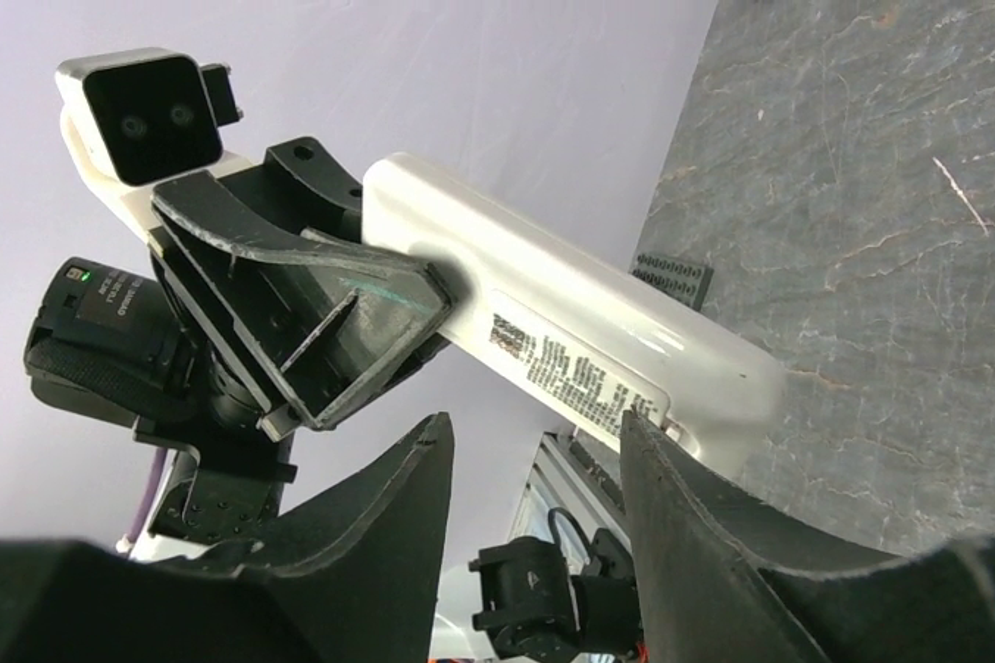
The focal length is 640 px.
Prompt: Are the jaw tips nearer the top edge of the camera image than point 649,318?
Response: No.

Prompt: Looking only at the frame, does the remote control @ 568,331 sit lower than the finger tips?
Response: No.

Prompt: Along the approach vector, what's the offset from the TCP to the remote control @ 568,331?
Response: 27 mm.

